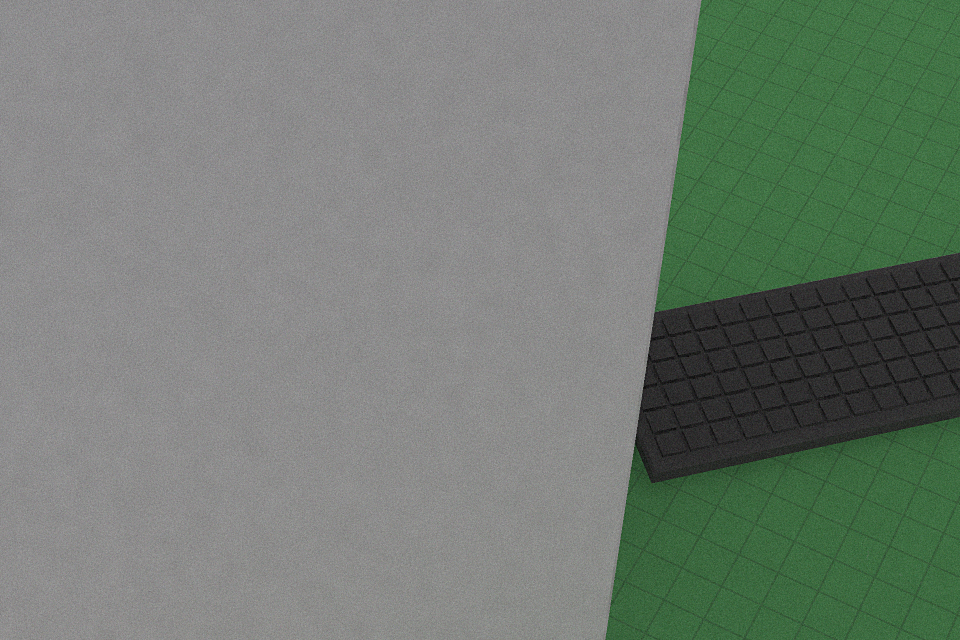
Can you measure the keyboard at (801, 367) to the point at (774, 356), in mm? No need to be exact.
About 19 mm.
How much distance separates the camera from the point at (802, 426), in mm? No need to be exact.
Roughly 1084 mm from the viewpoint.
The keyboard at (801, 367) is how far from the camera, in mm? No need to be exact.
1115 mm, roughly.
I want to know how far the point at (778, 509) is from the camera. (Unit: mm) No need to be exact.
Estimated at 1060 mm.
